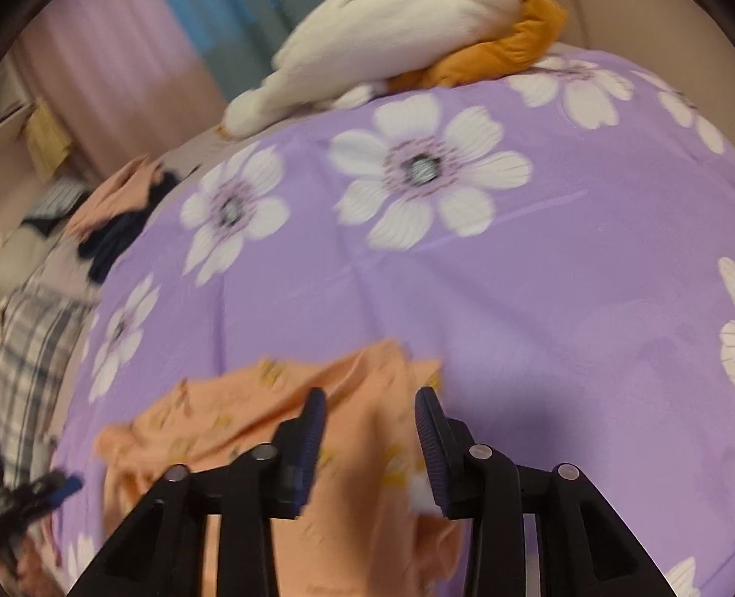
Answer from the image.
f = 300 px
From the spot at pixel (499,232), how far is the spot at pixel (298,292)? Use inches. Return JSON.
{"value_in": 7.5}
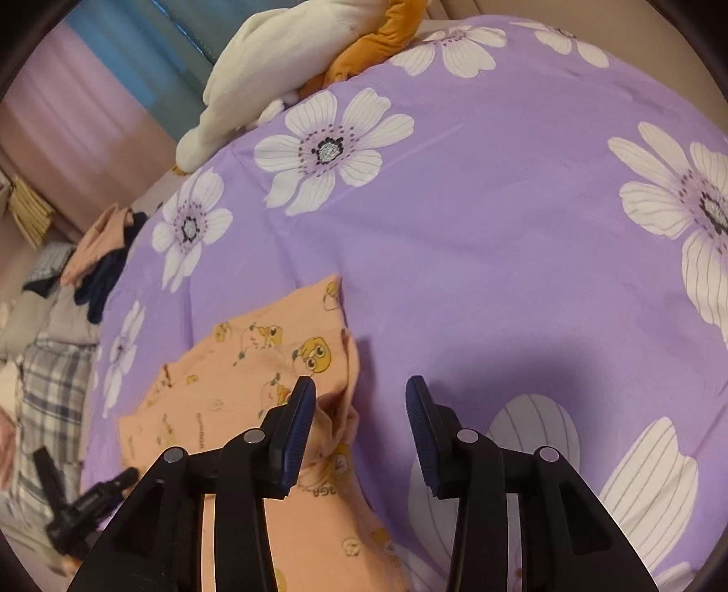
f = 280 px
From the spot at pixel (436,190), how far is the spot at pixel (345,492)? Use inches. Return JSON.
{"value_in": 8.9}
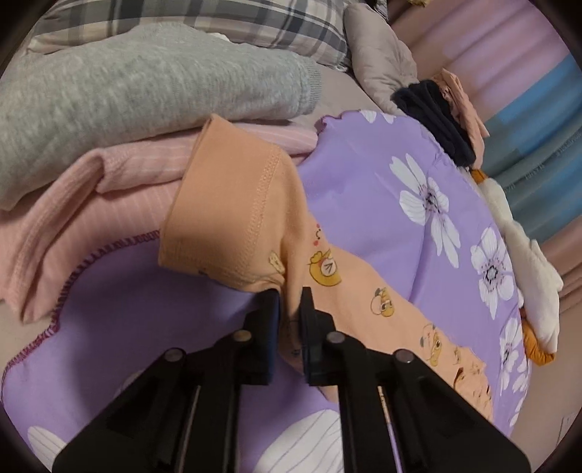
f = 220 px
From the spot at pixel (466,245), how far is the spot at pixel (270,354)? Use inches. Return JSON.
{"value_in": 20.5}
